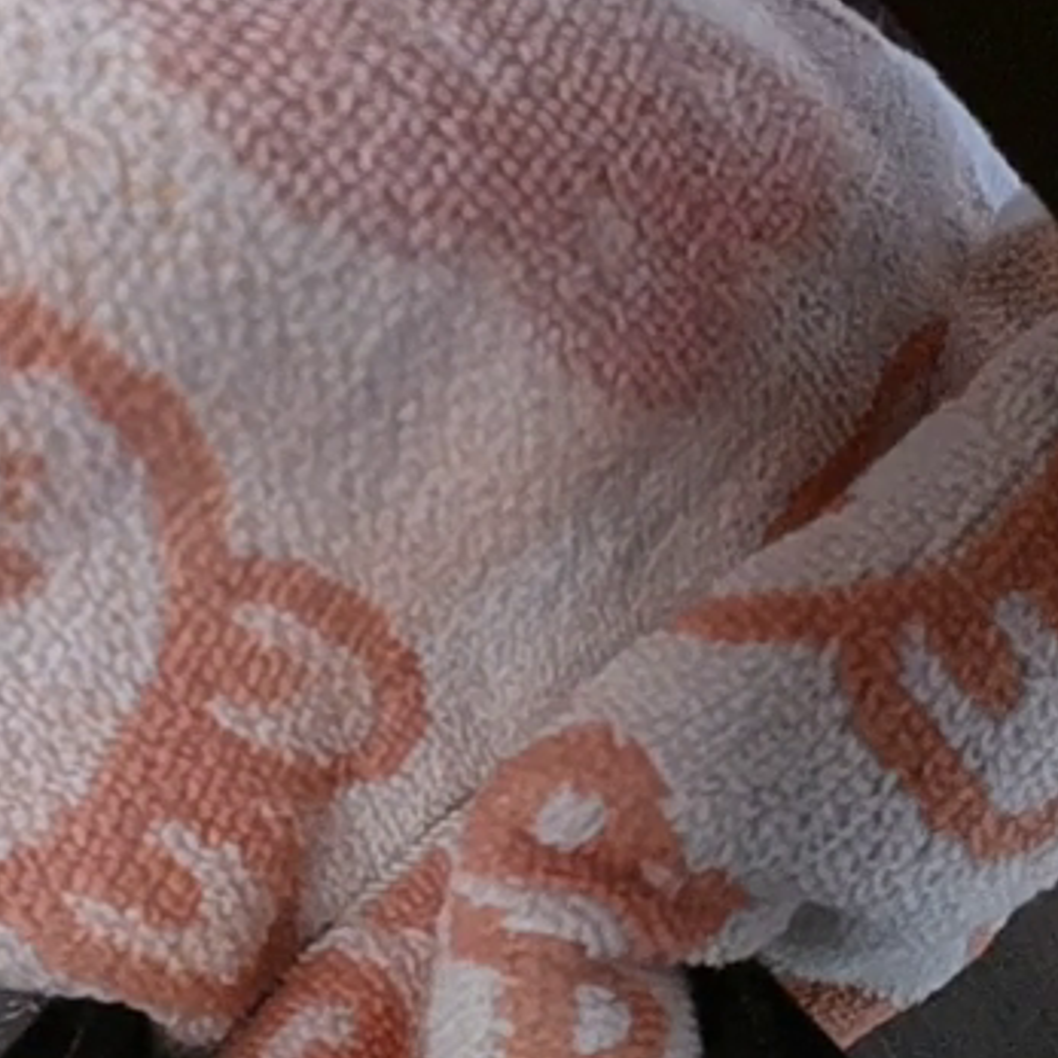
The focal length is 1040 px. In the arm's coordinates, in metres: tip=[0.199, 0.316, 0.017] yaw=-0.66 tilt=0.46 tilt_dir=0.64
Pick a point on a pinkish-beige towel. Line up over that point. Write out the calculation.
Pinkish-beige towel: pixel (300, 446)
Spot straight below the gripper: (416, 992)
Offset right in the image ≈ -0.010 m
Offset up in the image ≈ 0.053 m
Image right, in the arm's axes = (cos(yaw), sin(yaw)) = (cos(-0.66), sin(-0.66)) = (0.790, -0.613)
Image up, in the arm's axes = (-sin(yaw), cos(yaw)) = (0.613, 0.790)
Move = offset right · image right + offset up · image up = -0.010 · (0.790, -0.613) + 0.053 · (0.613, 0.790) = (0.025, 0.048) m
Goal = tip + move = (0.199, 0.316) + (0.025, 0.048) = (0.224, 0.364) m
Distance to move = √(0.025² + 0.048²) = 0.054 m
Lined up before moving (within 0.02 m)? 0.054 ≥ 0.02, so no
